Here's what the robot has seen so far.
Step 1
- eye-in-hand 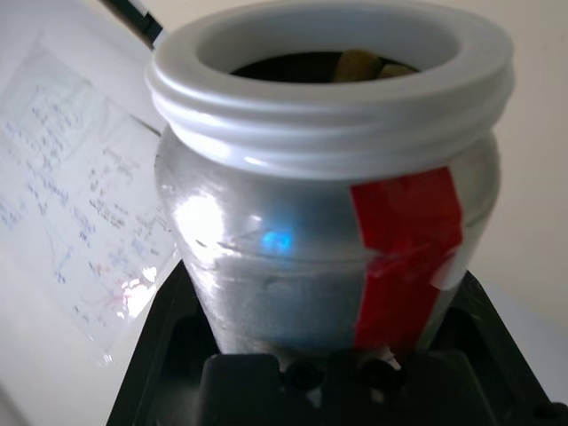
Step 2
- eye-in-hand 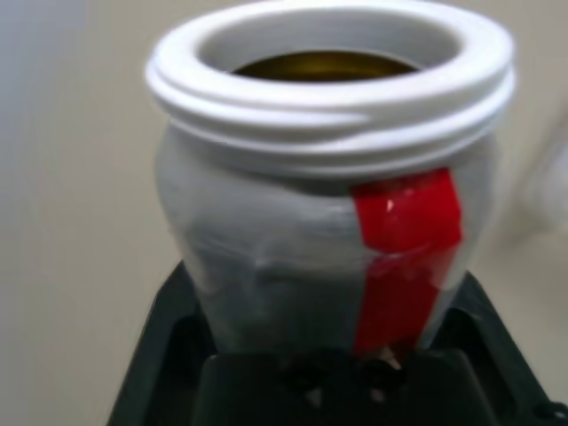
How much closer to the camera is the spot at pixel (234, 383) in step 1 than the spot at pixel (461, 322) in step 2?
2.0 cm.
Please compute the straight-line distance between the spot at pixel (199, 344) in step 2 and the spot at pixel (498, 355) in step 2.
6.6 cm.
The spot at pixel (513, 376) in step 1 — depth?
6.8 cm.
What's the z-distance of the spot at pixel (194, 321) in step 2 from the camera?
8.3 cm.
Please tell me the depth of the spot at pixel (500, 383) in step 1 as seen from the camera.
6.9 cm.
